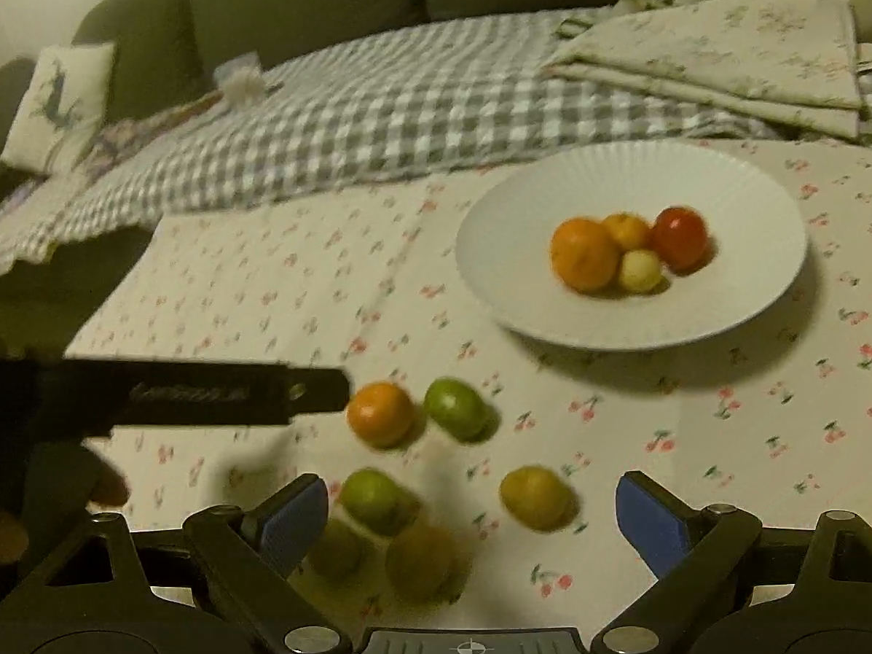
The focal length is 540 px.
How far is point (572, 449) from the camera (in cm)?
25.1
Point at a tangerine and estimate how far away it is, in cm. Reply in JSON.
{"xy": [583, 252], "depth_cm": 29.4}
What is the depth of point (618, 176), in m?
0.370
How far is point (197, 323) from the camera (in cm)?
42.6
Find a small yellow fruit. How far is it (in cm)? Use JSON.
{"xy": [639, 272], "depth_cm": 29.7}
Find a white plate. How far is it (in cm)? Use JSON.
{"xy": [753, 219], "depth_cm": 29.6}
